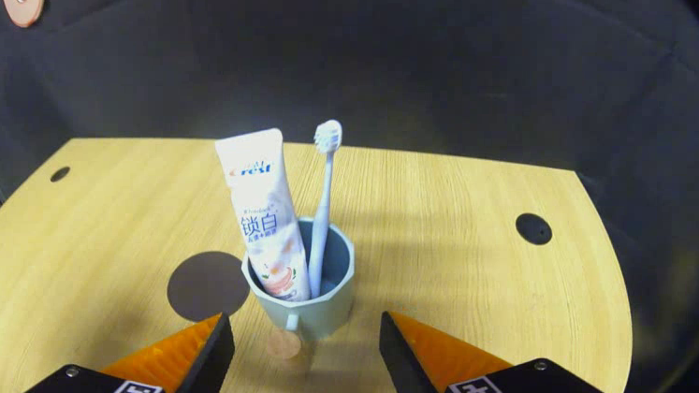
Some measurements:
The point at x=168, y=124 appears at a camera distance of 0.462 m.
The depth of the dark round coaster at x=204, y=284 is 0.278 m.
Measured in 3D, the distance from the point at x=246, y=111 to the wooden desktop at x=466, y=268 is 0.383 m.
The actual distance between the dark round coaster at x=204, y=284 and the white toothpaste tube at x=263, y=211 is close to 0.172 m.
The distance between the lens and the wooden desktop at x=466, y=268 is 0.298 m.
In the depth comparison of the point at x=171, y=258 and the white toothpaste tube at x=263, y=211, the closer one is the white toothpaste tube at x=263, y=211.
Ranking the point at x=128, y=226 and the pale blue cup at x=302, y=305 by depth, the farther comes out as the point at x=128, y=226.
